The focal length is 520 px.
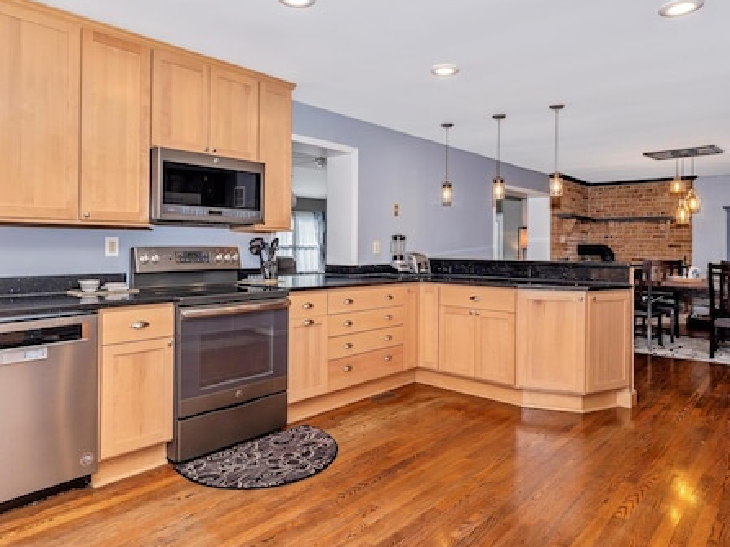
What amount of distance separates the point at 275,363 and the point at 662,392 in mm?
3184

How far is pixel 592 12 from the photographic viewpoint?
2.61 meters

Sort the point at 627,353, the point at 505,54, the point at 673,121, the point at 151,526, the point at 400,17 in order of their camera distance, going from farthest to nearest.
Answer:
the point at 673,121
the point at 627,353
the point at 505,54
the point at 400,17
the point at 151,526

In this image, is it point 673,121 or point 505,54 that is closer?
point 505,54

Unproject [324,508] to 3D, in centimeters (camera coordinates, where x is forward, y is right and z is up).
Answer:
(236, -19, -106)

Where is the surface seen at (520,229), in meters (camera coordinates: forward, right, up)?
(8.67, 2.56, 0.74)

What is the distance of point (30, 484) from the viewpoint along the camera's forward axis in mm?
2255

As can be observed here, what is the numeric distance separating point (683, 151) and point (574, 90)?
10.3ft

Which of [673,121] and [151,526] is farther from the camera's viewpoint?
[673,121]

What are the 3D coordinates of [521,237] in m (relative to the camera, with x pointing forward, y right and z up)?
(8.41, 2.51, 0.58)

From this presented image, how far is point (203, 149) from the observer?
3162mm

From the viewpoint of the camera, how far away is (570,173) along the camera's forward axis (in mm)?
8004

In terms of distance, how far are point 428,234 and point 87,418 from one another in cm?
385

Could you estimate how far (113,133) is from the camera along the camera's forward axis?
276 cm

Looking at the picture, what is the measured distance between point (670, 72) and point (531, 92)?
894mm

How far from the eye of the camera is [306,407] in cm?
359

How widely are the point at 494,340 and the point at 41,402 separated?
2980 millimetres

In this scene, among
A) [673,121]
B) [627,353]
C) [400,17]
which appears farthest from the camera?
[673,121]

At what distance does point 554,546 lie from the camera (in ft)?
6.93

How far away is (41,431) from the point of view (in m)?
2.27

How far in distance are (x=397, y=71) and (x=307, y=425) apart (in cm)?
243

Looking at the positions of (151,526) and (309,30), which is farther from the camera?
(309,30)

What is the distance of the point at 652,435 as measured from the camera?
3.37 meters
